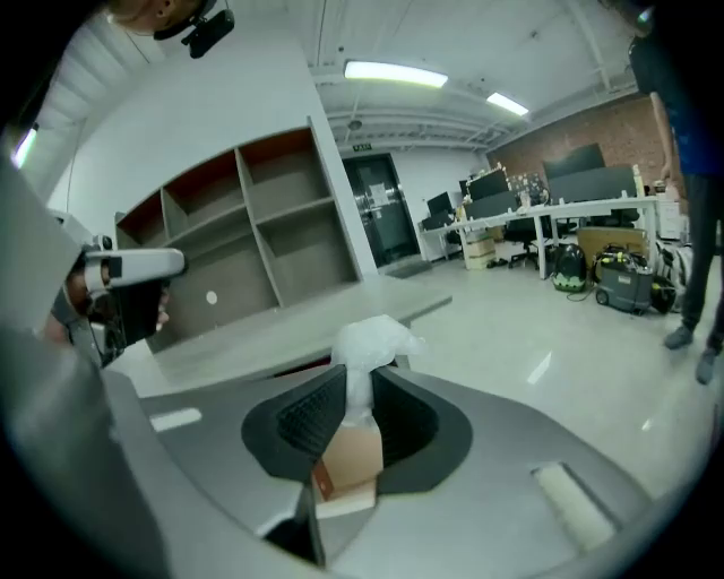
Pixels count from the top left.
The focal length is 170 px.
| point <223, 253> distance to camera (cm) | 51.9 |
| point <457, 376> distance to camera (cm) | 82.5 |
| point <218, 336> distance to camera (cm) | 39.9 |
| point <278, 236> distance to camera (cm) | 56.3 |
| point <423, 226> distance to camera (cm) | 311.0 |
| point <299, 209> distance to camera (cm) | 45.9 |
